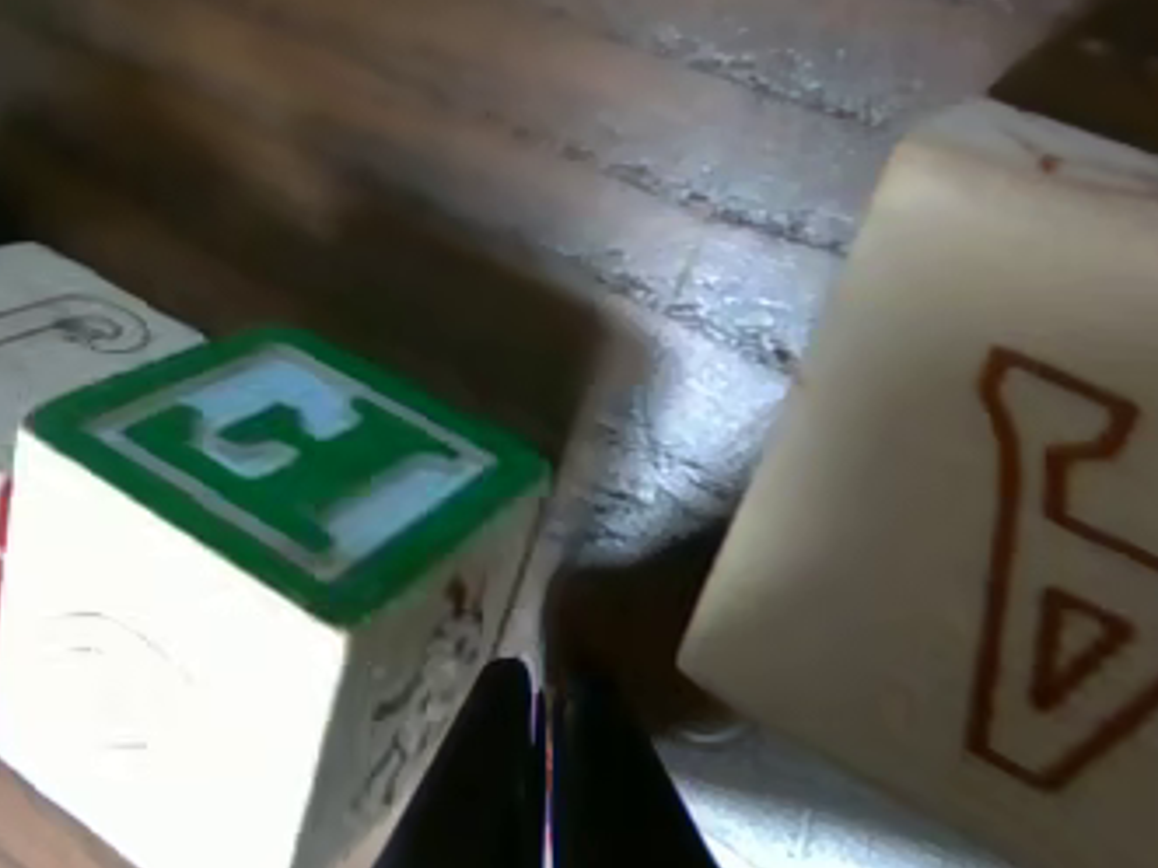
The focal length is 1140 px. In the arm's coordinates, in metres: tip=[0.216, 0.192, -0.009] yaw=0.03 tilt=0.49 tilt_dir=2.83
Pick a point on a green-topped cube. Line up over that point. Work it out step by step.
Green-topped cube: at (260, 603)
Where the gripper would land: (557, 717)
Offset right in the image ~ -0.006 m
Offset up in the image ~ 0.024 m
Image right, in the arm's axes = (cos(yaw), sin(yaw)) = (cos(0.03), sin(0.03)) = (1.000, 0.030)
Image up, in the arm's axes = (-sin(yaw), cos(yaw)) = (-0.030, 1.000)
Move = offset right * image right + offset up * image up = -0.006 * (1.000, 0.030) + 0.024 * (-0.030, 1.000) = (-0.007, 0.024) m
Goal = tip + move = (0.216, 0.192) + (-0.007, 0.024) = (0.209, 0.216) m
Distance to move = sqrt((-0.007)**2 + 0.024**2) = 0.025 m
Lined up before the move (within 0.02 m)? 0.025 >= 0.02, so no
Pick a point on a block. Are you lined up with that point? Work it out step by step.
Block: at (1100, 586)
Where the gripper would land: (557, 717)
Offset right in the image ~ 0.039 m
Offset up in the image ~ 0.036 m
Image right, in the arm's axes = (cos(yaw), sin(yaw)) = (cos(0.03), sin(0.03)) = (1.000, 0.030)
Image up, in the arm's axes = (-sin(yaw), cos(yaw)) = (-0.030, 1.000)
Move = offset right * image right + offset up * image up = 0.039 * (1.000, 0.030) + 0.036 * (-0.030, 1.000) = (0.038, 0.037) m
Goal = tip + move = (0.216, 0.192) + (0.038, 0.037) = (0.254, 0.229) m
Distance to move = sqrt(0.038**2 + 0.037**2) = 0.053 m
Lined up (within 0.02 m)? 0.053 >= 0.02, so no
